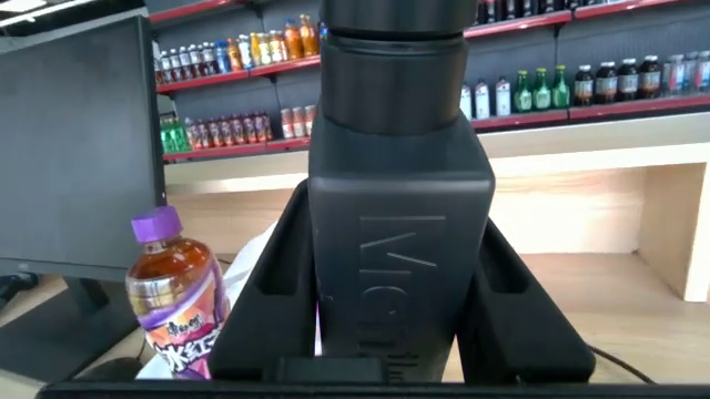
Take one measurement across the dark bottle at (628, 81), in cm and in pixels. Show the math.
True size ≈ 16.3 cm
Edges: (628, 59), (628, 100)
Size in pixels = 100 - 59 = 41 px
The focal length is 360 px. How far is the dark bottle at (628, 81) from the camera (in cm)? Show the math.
Distance = focal length · true size / size in pixels = 360 · 16.3 / 41 = 143.1 cm
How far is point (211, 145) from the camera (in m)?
1.845
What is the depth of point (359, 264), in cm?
7.7
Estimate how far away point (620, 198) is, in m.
0.432
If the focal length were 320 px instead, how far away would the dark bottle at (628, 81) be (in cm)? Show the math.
Distance = focal length · true size / size in pixels = 320 · 16.3 / 41 = 127.2 cm
